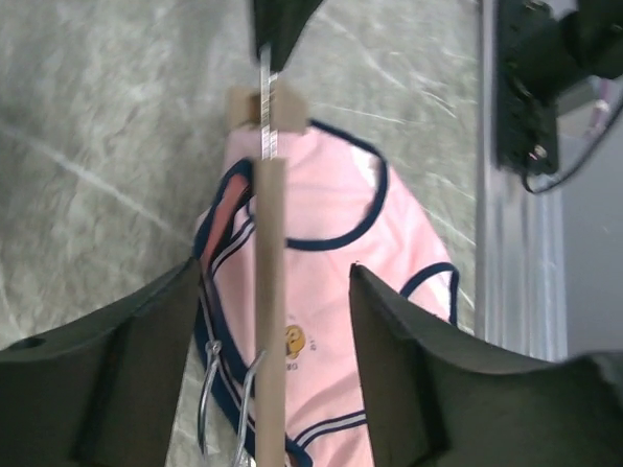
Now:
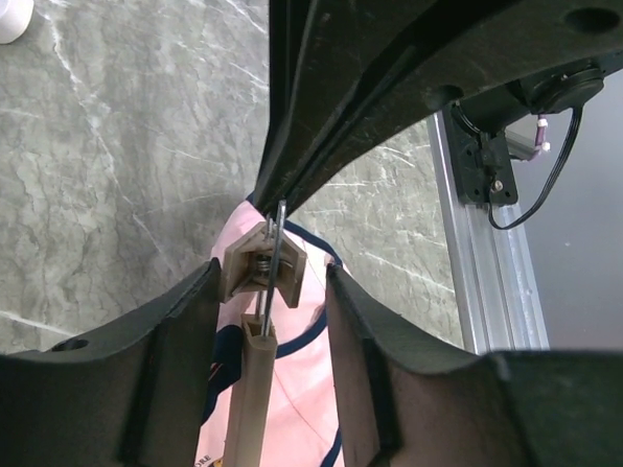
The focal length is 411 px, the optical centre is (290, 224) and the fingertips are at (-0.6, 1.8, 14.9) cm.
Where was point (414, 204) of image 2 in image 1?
[449, 152]
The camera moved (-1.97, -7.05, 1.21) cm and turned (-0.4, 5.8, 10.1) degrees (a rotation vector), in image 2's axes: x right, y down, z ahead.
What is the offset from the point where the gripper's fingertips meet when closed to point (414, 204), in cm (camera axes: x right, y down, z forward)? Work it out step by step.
Same point in image 1: (449, 152)
Lens distortion: small
Without the rotation = (449, 152) rotated by (0.4, -5.8, -10.1) degrees = (389, 129)
Parallax in y = 129 − 204 = -75 px
Pixels from centre = 129 − 224 = -95 px
Depth = (focal length × move down − pixels from centre × move ahead) ÷ parallax = (411 × (-7.05) − (-95) × 1.21) ÷ (-75) = (-2897.55 − (-114.95)) ÷ (-75) = -2782.6 ÷ (-75) = 37.1 cm
Right of the camera = (x − centre x) × depth ÷ focal length = (414 − 290) × 37.1 ÷ 411 = 11.2 cm
Down from the camera = (y − centre y) × depth ÷ focal length = (204 − 224) × 37.1 ÷ 411 = -1.8 cm
From the fingertips = (right, down, depth) − fingertips = (11.2, -1.8, 37.1) − (-0.6, 1.8, 14.9) = (11.8, -3.6, 22.2) cm
Would the fingertips close on that exact spot? no
